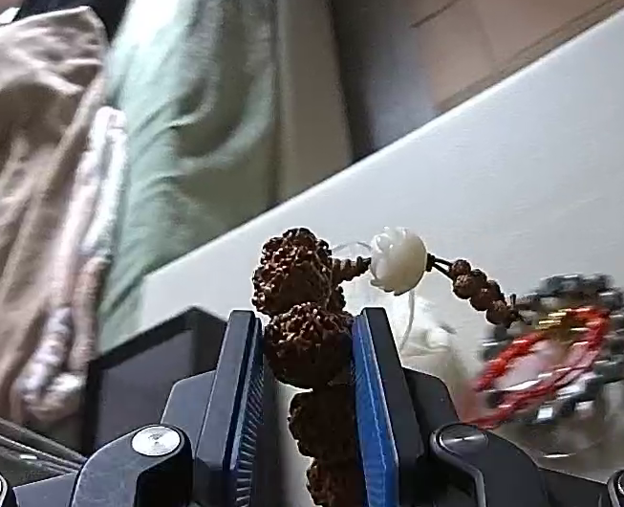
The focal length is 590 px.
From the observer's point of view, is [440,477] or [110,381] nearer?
[440,477]

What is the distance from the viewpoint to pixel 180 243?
50.9 cm

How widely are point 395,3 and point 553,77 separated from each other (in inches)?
38.74

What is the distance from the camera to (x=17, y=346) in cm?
45.2

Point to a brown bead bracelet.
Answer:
(306, 336)

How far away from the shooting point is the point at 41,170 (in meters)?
0.590

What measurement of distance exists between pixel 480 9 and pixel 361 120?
30.1cm

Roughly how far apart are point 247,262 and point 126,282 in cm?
16.1

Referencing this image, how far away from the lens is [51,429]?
0.435 meters

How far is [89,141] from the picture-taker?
601 millimetres

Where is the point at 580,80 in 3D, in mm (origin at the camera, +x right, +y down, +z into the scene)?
(126, -77, 246)

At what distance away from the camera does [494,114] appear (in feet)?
0.909

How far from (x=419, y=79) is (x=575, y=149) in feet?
2.667

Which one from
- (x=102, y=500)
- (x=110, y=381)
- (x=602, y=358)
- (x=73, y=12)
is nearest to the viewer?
(x=102, y=500)

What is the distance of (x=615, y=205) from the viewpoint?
0.705 ft

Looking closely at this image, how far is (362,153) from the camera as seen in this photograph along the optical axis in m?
1.016

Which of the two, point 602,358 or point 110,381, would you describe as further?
point 110,381

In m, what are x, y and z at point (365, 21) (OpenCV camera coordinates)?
(0.116, -0.491, 1.184)
